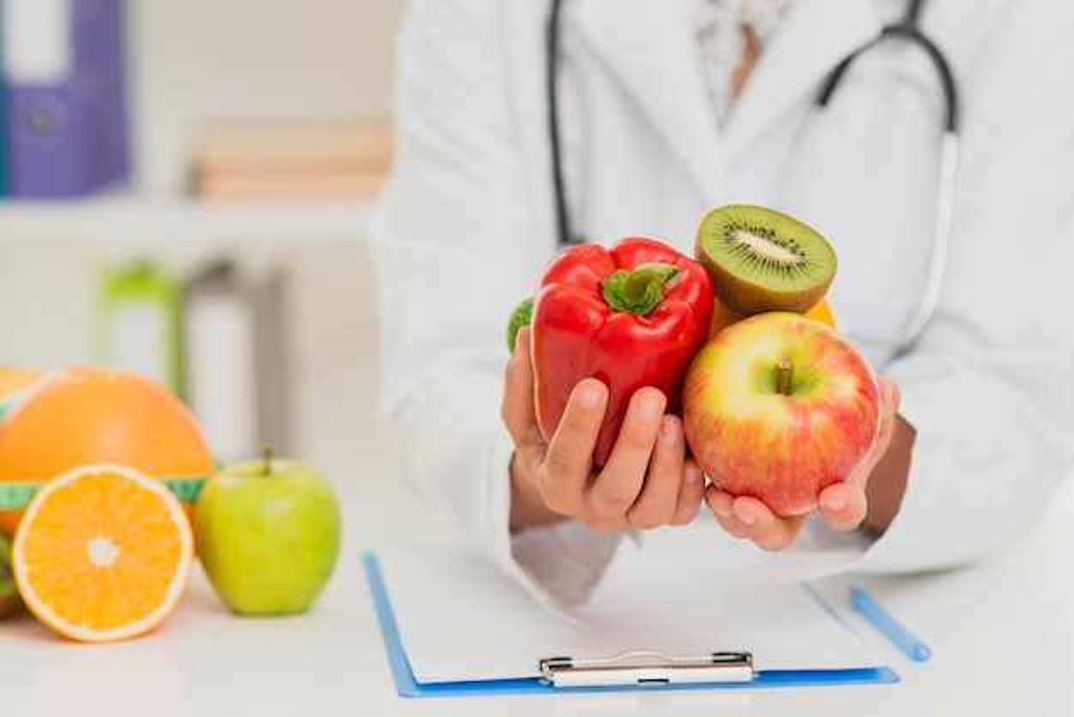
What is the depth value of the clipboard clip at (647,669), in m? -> 1.11 m
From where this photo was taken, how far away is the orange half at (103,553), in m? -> 1.18 m
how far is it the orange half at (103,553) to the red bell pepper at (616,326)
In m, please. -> 0.28 m
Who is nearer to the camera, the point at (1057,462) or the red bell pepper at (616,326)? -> the red bell pepper at (616,326)
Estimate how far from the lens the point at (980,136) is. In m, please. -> 1.45 m
